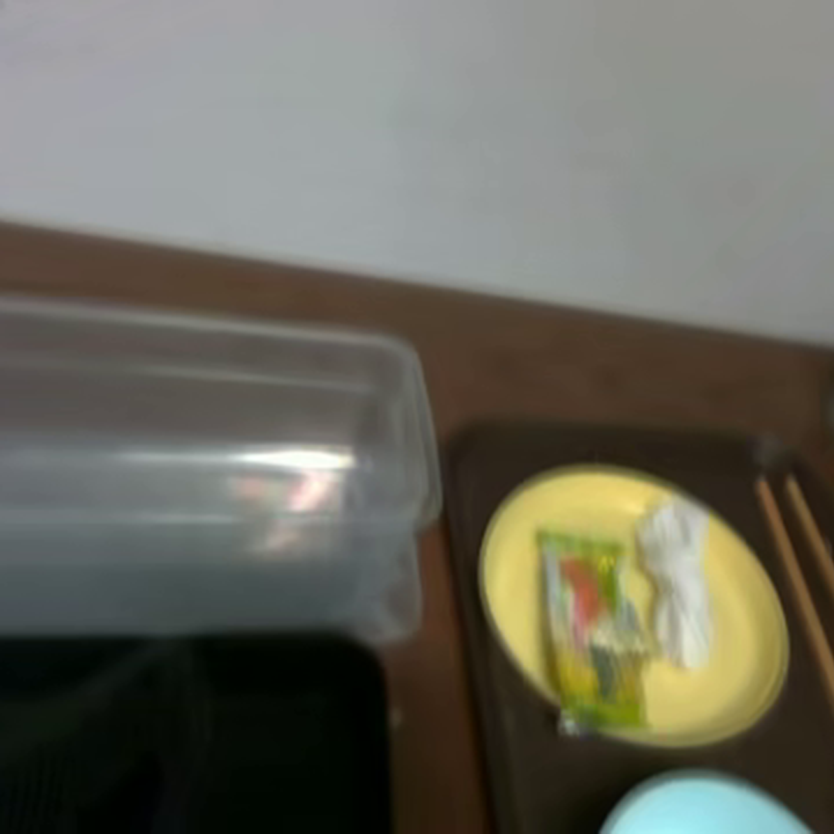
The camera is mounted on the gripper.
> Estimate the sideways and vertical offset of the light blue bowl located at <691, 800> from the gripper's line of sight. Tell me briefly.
Slide 2.9 inches to the right and 9.3 inches down.
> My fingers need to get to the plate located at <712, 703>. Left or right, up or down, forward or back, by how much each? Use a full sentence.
Shift 3.9 inches to the right, 9.8 inches down and 9.0 inches forward.
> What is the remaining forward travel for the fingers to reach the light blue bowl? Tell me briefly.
It's 6.3 inches.
